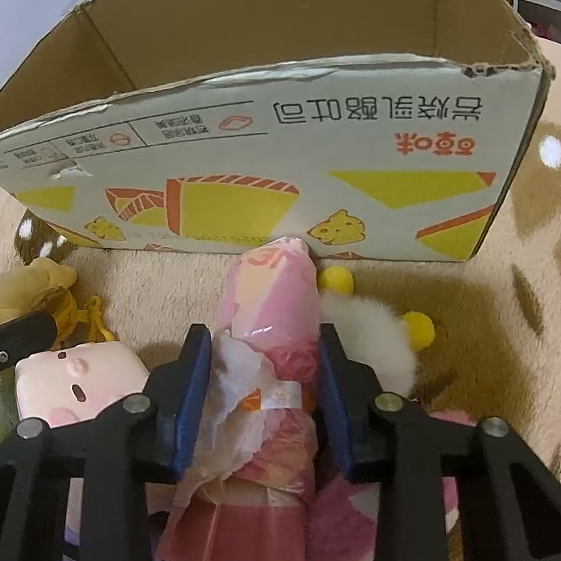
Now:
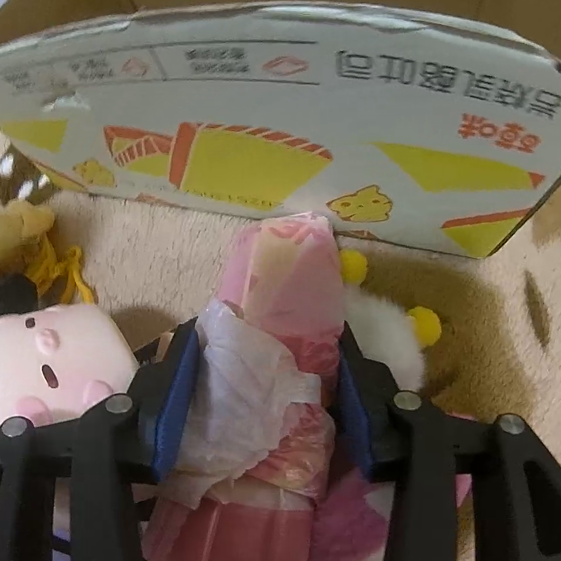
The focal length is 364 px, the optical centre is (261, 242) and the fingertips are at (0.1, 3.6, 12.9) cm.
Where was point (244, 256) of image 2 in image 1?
[232, 287]
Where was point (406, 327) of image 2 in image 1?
[398, 333]
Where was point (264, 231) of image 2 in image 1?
[244, 262]
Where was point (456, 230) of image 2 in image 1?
[431, 238]
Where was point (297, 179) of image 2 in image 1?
[274, 214]
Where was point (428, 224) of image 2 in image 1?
[403, 237]
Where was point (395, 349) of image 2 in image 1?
[382, 353]
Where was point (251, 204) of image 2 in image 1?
[244, 241]
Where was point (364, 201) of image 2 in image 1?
[339, 225]
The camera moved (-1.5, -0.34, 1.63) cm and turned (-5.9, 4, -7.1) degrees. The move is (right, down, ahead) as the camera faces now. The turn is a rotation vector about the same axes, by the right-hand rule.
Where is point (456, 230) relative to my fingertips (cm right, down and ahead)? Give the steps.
Match in image 1: (431, 238)
Lens distortion: too large to triangulate
Depth by eye ≈ 12.7 cm
Right of the camera ≈ 7.6 cm
Down from the camera ≈ -0.4 cm
From the fingertips = (right, down, depth) - fingertips = (7.6, -0.4, 12.7) - (0.1, 3.6, 12.9) = (7.5, -4.0, -0.2) cm
Between the fingers? no
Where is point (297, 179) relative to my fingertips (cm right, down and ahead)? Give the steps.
Match in image 1: (274, 214)
Lens distortion: small
Without the rotation = (274, 214) rotated by (5.9, -4, 7.1) degrees = (254, 176)
Disparity in x = 254 - 297 = -43 px
Pixels from centre = 254 - 261 = -7 px
Depth = (focal length · move right - pixels from centre · move ahead) / disparity = (364 · (-1.5) - (-7) · 1.63) / (-43) = (-546 - (-11.41)) / (-43) = -534.59 / (-43) = 12.4 cm
Right of the camera = (x - centre x) · depth / focal length = (297 - 261) · 12.4 / 364 = 1.2 cm
Down from the camera = (y - centre y) · depth / focal length = (179 - 242) · 12.4 / 364 = -2.1 cm
From the fingertips = (right, down, depth) - fingertips = (1.2, -2.1, 12.4) - (0.1, 3.6, 12.9) = (1.1, -5.7, -0.5) cm
Between the fingers? no
